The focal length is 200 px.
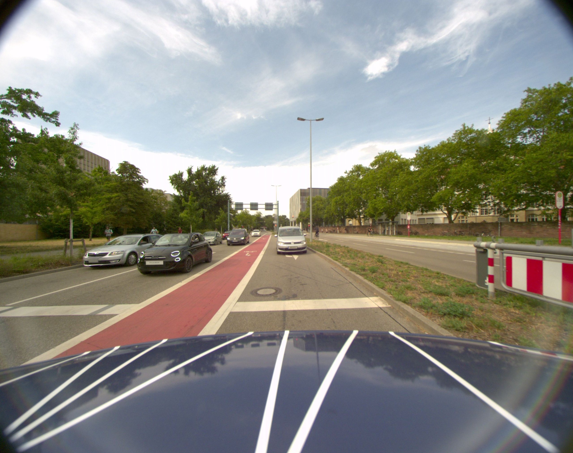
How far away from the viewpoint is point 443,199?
32.9 meters

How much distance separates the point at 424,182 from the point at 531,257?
27445 mm

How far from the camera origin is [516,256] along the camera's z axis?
1113 centimetres

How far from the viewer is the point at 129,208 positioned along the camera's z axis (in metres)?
27.7

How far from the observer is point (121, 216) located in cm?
3180

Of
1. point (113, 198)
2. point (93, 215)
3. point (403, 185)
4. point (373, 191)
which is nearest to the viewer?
point (93, 215)

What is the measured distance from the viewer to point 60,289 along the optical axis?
6.18 metres

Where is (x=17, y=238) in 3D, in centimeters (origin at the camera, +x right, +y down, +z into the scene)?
(-3193, 148, 2432)

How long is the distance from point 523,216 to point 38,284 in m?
78.7

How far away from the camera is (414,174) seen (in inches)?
1674

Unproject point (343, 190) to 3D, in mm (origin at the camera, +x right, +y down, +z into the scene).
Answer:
(14285, -9022, 51240)

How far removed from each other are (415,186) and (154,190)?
4745 cm

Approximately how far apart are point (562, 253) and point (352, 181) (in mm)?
42363

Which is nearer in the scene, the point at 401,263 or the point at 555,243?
the point at 401,263

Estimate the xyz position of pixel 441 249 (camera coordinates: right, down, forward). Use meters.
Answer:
(11.50, 1.73, 14.95)

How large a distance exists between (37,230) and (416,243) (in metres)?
46.3

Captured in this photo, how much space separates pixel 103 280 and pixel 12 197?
10.5 m

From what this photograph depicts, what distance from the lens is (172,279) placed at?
7.16m

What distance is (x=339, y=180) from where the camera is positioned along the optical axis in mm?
58031

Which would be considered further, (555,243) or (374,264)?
(555,243)

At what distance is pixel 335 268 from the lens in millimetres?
7594

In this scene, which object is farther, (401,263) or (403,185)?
(403,185)

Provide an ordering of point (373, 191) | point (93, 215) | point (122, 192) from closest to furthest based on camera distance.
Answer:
point (93, 215) < point (122, 192) < point (373, 191)
